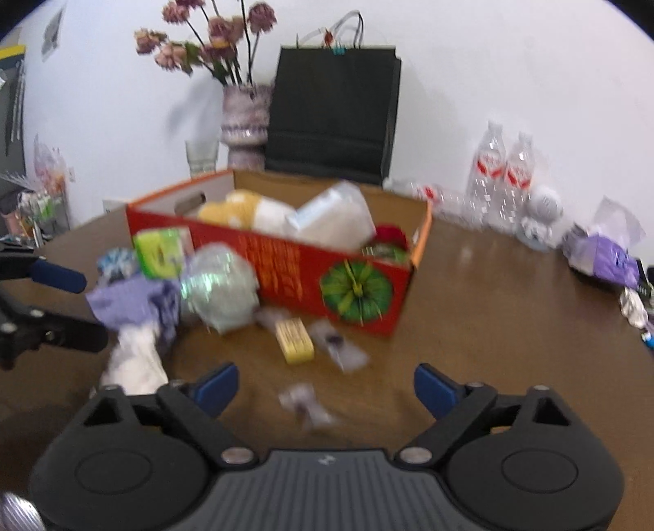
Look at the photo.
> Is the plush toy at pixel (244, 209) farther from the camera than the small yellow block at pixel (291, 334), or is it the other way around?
The plush toy is the farther one.
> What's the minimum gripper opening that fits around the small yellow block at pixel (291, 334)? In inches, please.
Probably around 0.9 in.
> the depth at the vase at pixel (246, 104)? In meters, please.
I'd say 0.557 m.
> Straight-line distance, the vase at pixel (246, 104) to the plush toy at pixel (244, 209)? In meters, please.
Somewhere around 0.376 m.
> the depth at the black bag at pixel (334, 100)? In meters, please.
It's 0.507 m away.
